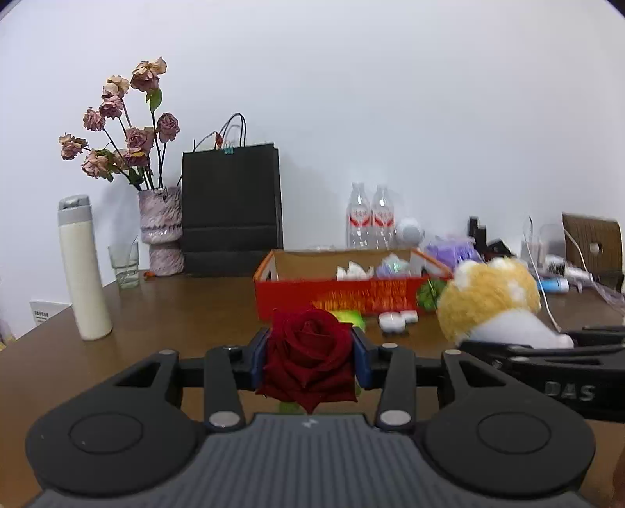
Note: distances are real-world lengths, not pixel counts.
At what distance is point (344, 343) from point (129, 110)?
3.264 feet

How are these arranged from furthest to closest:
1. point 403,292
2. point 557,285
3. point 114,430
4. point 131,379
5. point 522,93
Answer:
point 522,93, point 557,285, point 403,292, point 131,379, point 114,430

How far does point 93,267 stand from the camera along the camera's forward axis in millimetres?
363

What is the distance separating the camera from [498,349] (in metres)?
0.128

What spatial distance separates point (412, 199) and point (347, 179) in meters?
0.195

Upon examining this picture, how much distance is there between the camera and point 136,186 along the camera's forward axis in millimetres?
666

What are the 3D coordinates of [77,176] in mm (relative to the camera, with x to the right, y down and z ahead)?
(-839, -306, 763)

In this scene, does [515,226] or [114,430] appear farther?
[515,226]

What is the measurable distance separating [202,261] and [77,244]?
38.3cm

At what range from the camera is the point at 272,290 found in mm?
439

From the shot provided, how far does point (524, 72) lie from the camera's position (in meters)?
0.663

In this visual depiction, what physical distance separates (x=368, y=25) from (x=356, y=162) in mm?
458

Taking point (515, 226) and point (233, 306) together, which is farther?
point (515, 226)

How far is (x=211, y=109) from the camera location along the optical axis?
728 millimetres

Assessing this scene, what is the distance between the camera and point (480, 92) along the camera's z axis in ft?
2.291

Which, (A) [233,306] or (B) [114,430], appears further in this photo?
(A) [233,306]

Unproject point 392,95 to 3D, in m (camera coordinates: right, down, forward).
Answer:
(0.234, -0.477, 0.716)

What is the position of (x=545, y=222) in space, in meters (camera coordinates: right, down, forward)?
(0.843, -0.143, 0.791)

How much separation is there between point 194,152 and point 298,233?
35.9cm

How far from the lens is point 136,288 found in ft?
2.047

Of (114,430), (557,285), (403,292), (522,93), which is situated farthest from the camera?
(522,93)

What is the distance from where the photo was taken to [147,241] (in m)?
0.690

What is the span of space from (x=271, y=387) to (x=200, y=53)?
95.0 cm
